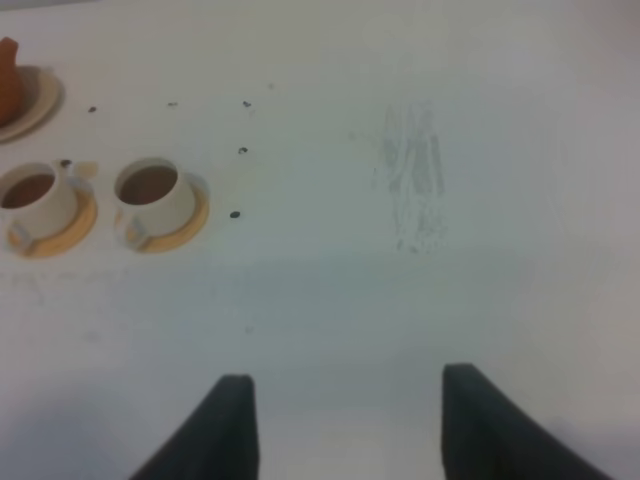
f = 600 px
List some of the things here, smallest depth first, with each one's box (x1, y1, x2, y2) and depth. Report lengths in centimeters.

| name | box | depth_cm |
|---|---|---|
| white coffee cup | [114, 158, 196, 250] | 44.1 |
| white coffee cup | [0, 163, 78, 252] | 46.0 |
| round wooden coaster | [115, 185, 209, 253] | 46.0 |
| round wooden coaster | [20, 189, 98, 259] | 48.9 |
| beige round plate | [0, 66, 61, 142] | 59.0 |

